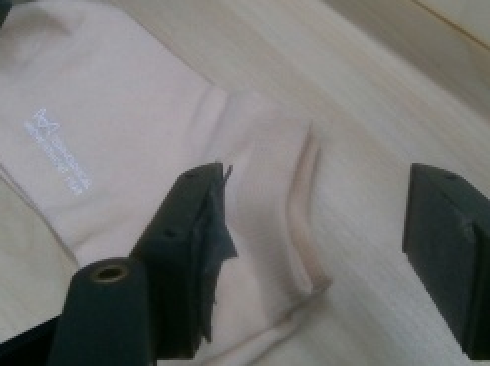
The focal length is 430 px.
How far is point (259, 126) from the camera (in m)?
0.170
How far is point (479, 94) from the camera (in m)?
0.174
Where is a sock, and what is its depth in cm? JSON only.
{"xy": [92, 116], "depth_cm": 18.2}
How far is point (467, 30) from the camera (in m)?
0.184
